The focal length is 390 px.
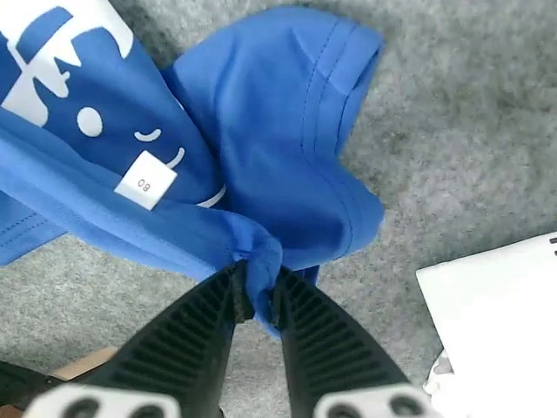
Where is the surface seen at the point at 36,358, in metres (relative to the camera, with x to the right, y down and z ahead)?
(-0.170, 0.101, 0.265)

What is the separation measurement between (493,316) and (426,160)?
0.091m

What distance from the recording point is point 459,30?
163mm

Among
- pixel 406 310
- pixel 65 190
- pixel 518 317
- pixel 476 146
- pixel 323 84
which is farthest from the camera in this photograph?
pixel 406 310

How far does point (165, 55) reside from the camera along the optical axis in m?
0.171

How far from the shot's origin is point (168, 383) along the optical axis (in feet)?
0.271

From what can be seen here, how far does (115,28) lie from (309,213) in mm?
105

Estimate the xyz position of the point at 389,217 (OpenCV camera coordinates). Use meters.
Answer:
(0.053, 0.004, 0.204)

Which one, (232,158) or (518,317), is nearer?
(232,158)

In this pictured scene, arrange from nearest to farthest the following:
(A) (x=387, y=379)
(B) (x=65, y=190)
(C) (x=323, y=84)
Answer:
(A) (x=387, y=379) < (B) (x=65, y=190) < (C) (x=323, y=84)

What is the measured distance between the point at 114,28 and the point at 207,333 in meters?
0.122

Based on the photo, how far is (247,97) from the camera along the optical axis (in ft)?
0.534

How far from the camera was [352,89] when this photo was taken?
0.166 meters

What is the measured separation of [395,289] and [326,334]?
139 mm

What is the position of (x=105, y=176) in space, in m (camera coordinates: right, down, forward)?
(-0.069, -0.013, 0.150)

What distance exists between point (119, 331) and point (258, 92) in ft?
0.587

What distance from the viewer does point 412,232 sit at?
20.8 cm

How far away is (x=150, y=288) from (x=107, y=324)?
43 millimetres

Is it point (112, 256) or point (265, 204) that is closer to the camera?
point (265, 204)

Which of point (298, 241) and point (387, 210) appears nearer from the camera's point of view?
point (298, 241)

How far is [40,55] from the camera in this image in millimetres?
153

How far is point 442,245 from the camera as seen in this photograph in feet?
0.691

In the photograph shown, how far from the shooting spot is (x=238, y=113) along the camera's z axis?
0.541 ft
